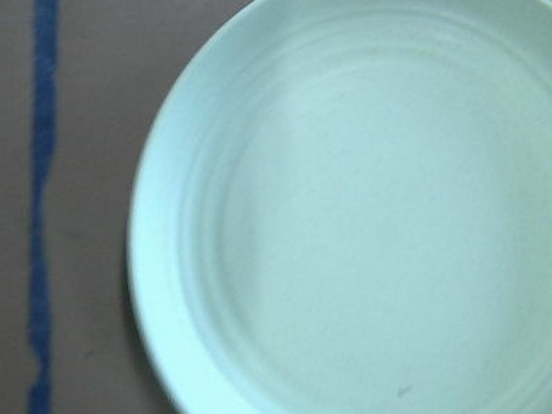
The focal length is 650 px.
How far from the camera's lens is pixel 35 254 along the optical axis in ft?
0.889

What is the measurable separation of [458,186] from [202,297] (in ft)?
0.409

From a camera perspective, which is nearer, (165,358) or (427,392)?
(165,358)

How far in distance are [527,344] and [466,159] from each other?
86 millimetres

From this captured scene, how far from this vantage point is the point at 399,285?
294 millimetres

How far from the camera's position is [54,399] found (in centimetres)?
27.3

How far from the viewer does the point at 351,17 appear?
0.916 feet

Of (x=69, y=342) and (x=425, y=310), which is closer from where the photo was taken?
(x=69, y=342)

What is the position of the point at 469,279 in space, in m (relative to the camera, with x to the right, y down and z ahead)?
(0.086, 0.032, 0.300)

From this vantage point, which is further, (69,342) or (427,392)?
(427,392)

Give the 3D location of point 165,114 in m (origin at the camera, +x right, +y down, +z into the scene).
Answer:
(-0.043, -0.036, 0.249)

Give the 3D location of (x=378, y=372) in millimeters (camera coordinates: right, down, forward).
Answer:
(44, 73, 293)

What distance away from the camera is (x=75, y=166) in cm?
27.4

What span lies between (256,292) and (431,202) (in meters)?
0.088

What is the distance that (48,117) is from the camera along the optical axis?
0.271 m

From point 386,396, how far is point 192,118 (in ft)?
0.484

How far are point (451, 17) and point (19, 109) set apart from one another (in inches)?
7.50

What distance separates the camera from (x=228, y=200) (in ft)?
0.915

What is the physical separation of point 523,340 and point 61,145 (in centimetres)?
22.1

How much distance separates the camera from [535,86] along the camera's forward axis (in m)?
0.297

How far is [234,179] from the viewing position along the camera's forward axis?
279mm
